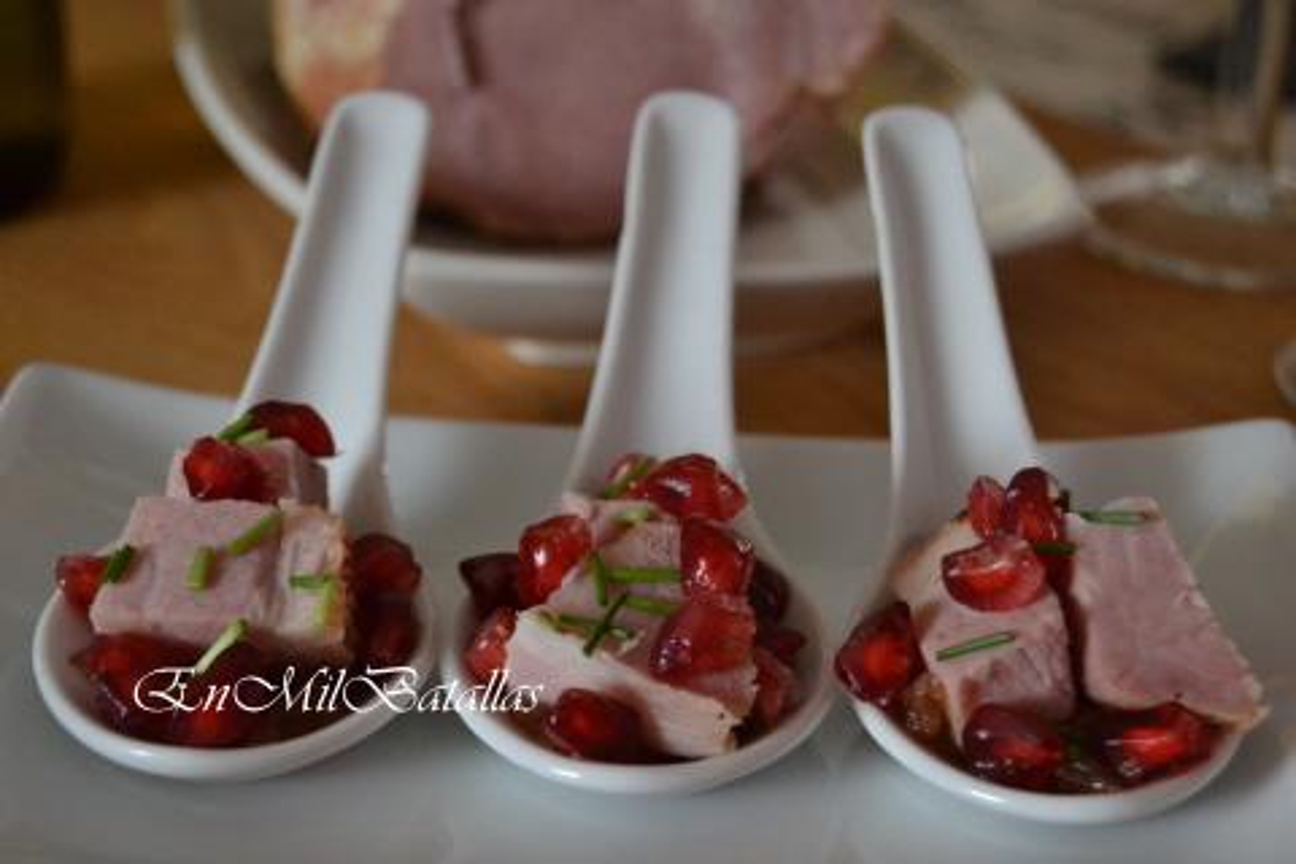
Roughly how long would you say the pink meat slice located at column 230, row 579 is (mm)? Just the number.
27
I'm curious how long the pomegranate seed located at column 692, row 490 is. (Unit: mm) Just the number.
13
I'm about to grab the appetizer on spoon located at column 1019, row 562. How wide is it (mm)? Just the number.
39
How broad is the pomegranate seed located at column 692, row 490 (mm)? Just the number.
7
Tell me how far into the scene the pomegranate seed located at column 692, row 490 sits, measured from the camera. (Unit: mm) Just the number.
331
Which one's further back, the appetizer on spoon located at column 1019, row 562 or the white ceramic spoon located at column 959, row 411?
white ceramic spoon
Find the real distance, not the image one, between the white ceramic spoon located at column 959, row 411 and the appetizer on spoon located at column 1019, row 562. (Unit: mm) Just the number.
51
